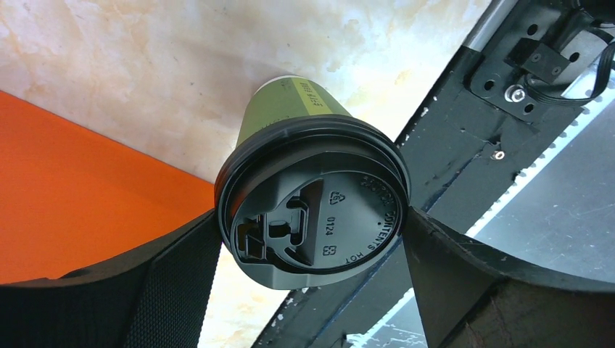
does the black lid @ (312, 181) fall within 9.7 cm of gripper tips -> yes
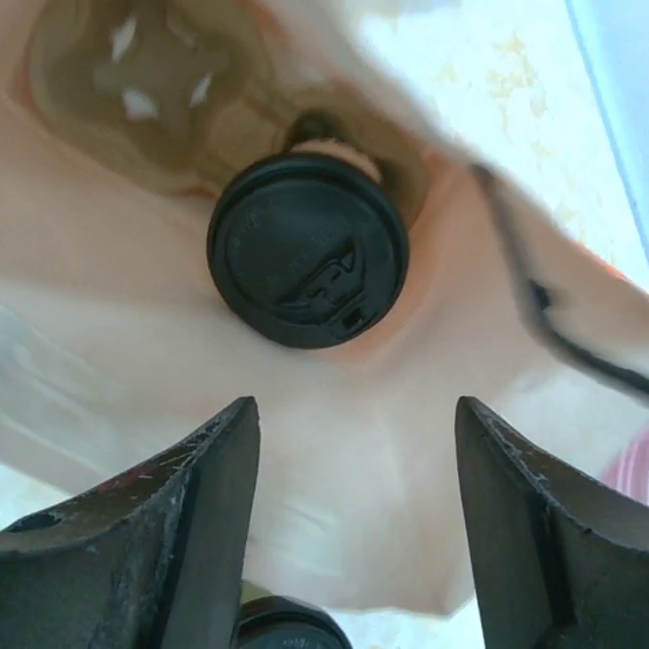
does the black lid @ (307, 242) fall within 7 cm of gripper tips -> no
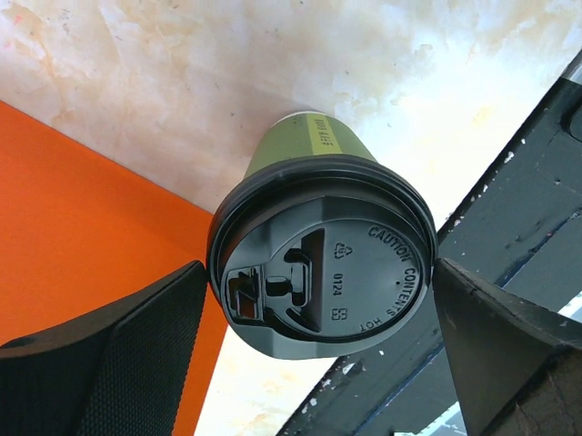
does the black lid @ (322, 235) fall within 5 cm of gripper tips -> yes
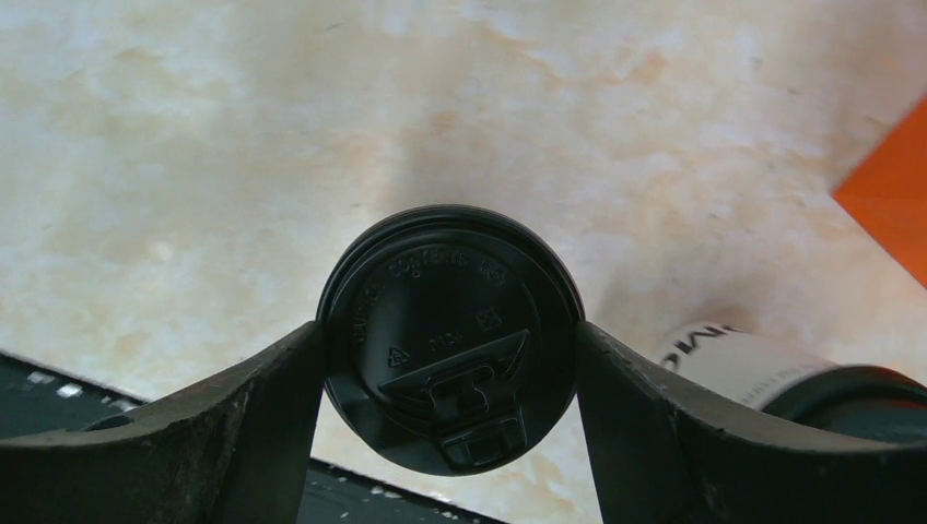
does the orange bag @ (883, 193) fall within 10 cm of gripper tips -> no
